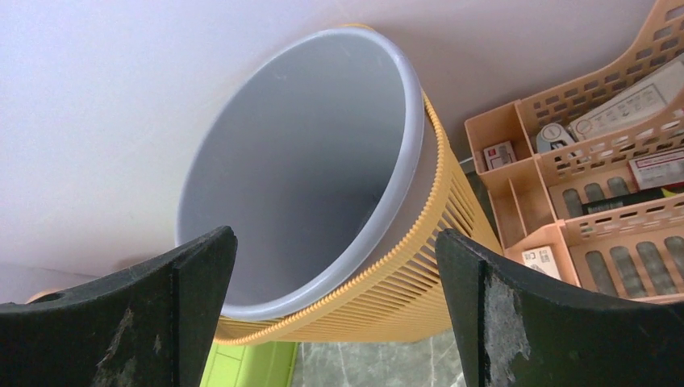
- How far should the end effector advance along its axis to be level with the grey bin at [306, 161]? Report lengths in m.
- About 0.21 meters along the axis.
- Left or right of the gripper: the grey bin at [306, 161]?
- Left, no doubt.
